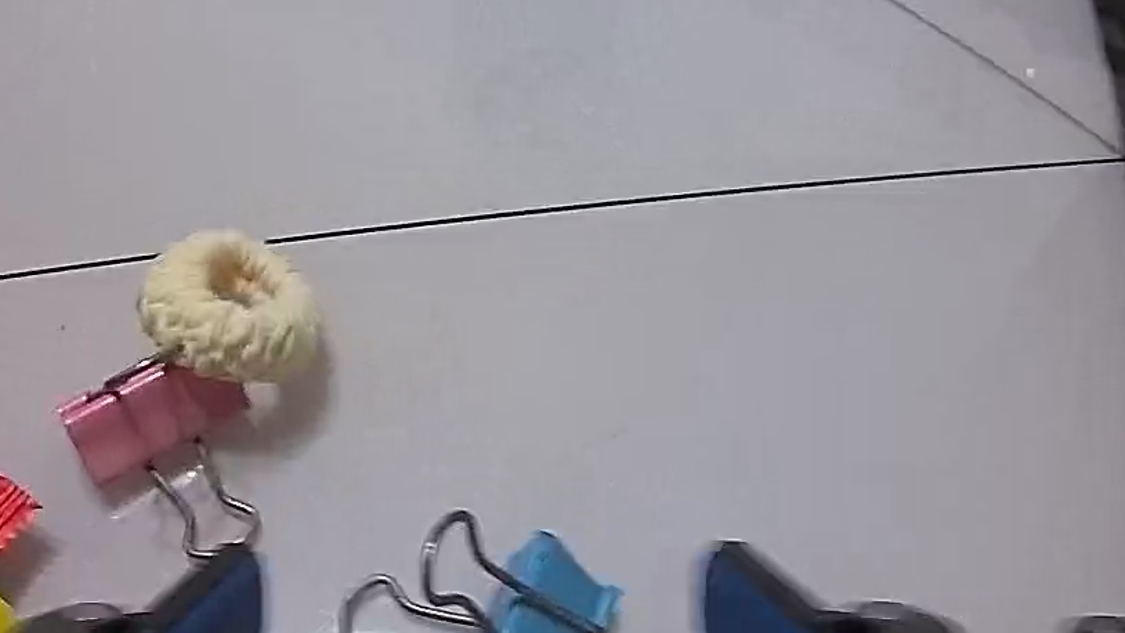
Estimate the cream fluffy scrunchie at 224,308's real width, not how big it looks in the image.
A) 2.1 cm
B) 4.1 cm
B) 4.1 cm
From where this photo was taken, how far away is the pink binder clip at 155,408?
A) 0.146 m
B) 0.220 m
B) 0.220 m
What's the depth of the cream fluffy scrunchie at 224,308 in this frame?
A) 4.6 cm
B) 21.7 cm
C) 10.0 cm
B) 21.7 cm
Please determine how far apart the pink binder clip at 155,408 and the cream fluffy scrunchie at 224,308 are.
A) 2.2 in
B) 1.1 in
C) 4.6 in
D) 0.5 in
B) 1.1 in
